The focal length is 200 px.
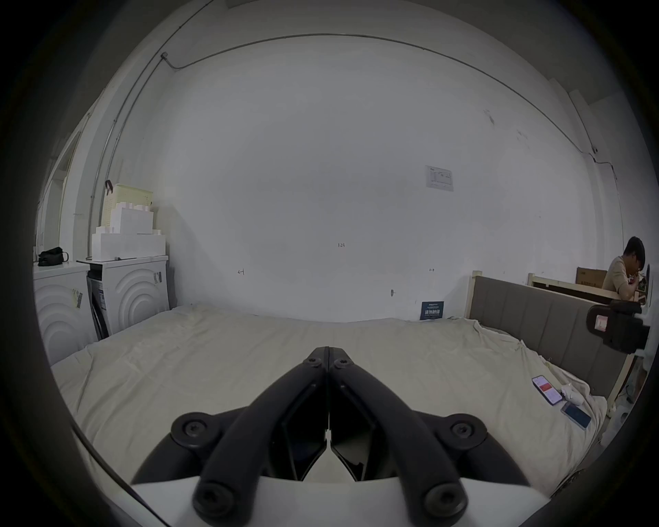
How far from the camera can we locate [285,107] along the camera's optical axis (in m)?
1.080

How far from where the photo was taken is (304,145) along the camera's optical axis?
111.1cm

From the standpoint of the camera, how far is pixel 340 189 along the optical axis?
3.729 feet

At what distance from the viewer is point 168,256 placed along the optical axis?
1.186 meters

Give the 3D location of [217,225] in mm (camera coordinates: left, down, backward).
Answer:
(765, -262, -1162)

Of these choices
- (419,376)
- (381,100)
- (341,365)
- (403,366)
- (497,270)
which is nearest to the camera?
(341,365)

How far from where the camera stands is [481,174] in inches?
43.59

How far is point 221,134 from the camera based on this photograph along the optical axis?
110.0 cm

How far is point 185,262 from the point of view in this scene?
3.894 feet

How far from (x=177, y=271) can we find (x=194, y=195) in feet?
1.935

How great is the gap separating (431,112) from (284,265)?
1.615 meters

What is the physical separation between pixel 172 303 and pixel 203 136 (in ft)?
4.449

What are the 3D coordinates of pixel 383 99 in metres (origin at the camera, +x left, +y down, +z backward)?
(-0.396, -1.230, -1.070)

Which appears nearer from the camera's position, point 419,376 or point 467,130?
point 419,376

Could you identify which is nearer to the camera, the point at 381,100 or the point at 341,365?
the point at 341,365

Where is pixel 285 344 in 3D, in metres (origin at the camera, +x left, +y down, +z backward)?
(0.197, 0.352, -0.791)

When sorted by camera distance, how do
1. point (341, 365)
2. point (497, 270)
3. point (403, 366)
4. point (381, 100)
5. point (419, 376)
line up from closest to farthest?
point (341, 365), point (419, 376), point (403, 366), point (381, 100), point (497, 270)

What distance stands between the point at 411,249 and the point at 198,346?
4.120 ft

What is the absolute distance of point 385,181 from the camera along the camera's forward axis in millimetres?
1129

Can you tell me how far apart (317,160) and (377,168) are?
38.4 cm

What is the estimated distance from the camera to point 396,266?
1171 millimetres

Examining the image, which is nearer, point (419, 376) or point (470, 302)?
point (419, 376)

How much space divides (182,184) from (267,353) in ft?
4.560
